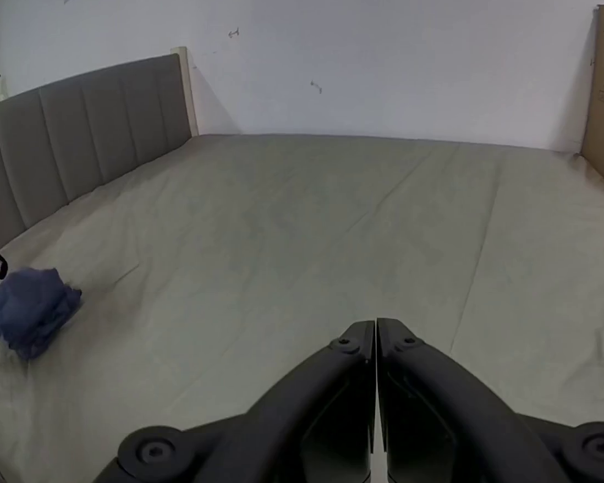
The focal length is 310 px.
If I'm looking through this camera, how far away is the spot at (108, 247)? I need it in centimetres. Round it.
58 centimetres.
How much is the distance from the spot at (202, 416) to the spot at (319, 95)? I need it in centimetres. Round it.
99 centimetres.
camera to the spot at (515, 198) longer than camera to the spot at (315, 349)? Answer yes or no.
Yes.
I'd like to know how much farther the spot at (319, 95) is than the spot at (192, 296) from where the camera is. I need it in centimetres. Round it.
56 centimetres.
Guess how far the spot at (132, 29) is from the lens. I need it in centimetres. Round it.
117 centimetres.
